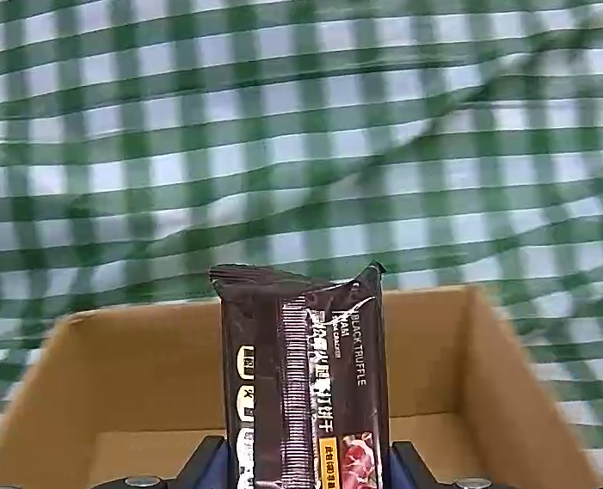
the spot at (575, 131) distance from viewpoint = 65.0 centimeters
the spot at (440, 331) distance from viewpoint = 42.8 centimeters
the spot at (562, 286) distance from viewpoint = 58.5 centimeters
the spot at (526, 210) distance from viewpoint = 63.8 centimeters
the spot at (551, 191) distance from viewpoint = 64.1 centimeters
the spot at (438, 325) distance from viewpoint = 42.7 centimeters
